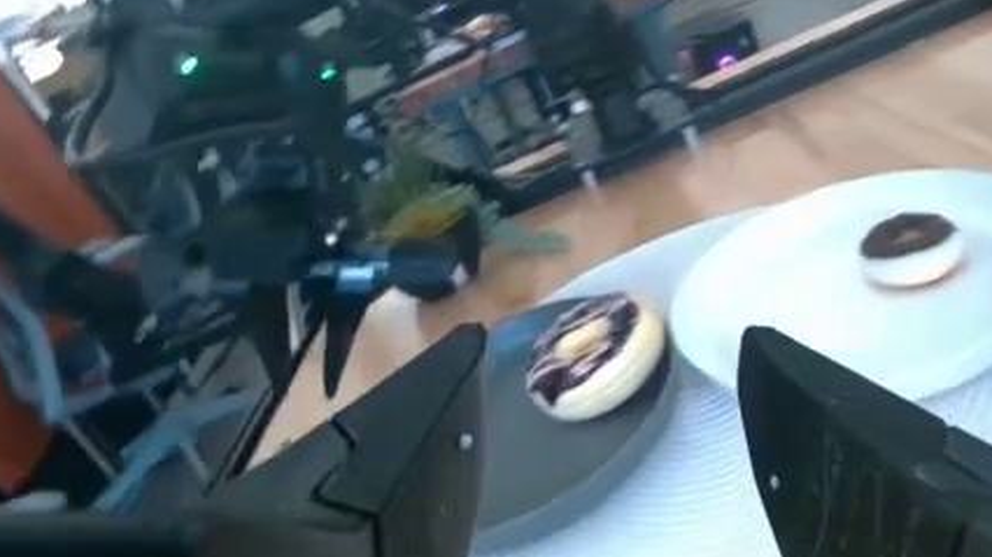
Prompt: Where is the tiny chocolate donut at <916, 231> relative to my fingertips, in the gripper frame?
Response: 178 mm to the right, then 75 mm down, then 272 mm forward

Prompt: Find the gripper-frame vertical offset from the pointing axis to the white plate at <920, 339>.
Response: 109 mm down

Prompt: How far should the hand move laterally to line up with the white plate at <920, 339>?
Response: 162 mm to the right

